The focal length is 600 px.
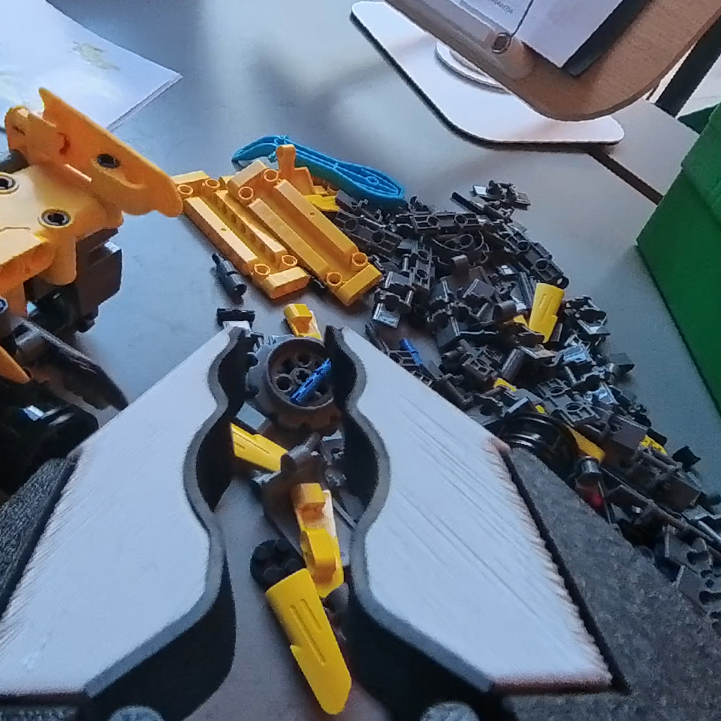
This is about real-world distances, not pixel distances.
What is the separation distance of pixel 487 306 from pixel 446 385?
62 mm

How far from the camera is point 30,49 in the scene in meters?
0.347

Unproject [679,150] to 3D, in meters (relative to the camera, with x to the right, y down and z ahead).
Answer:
(0.262, -0.173, 0.554)

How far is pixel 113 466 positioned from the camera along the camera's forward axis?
0.088 metres

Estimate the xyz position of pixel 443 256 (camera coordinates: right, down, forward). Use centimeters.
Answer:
(3.9, -5.1, 31.8)

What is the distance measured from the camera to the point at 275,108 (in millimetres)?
397

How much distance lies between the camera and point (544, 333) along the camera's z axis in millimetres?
306

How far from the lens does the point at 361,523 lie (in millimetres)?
90

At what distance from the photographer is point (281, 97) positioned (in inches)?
16.10

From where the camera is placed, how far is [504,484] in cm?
9.2

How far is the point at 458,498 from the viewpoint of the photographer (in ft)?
0.290

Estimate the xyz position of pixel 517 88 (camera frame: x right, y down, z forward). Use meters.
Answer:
(0.090, -0.159, 0.384)

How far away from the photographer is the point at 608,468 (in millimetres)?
263
